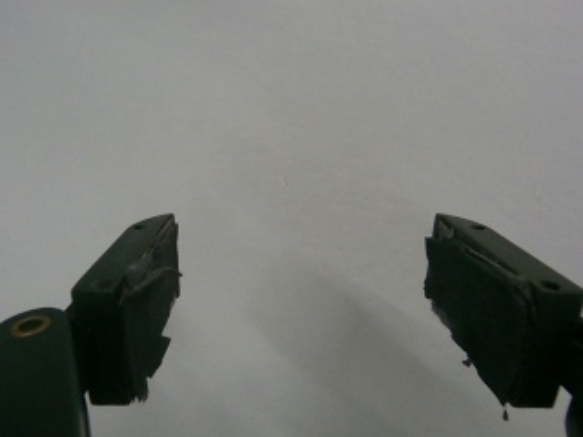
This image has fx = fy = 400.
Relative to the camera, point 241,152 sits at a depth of 17.0 centimetres.
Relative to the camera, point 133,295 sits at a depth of 6.9 centimetres.
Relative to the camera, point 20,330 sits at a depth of 6.1 centimetres.
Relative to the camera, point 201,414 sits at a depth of 12.7 centimetres.
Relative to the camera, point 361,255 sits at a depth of 15.2 centimetres.
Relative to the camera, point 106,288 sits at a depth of 6.5 centimetres.
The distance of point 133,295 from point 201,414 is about 7.6 centimetres.
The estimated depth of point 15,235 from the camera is 15.1 centimetres.
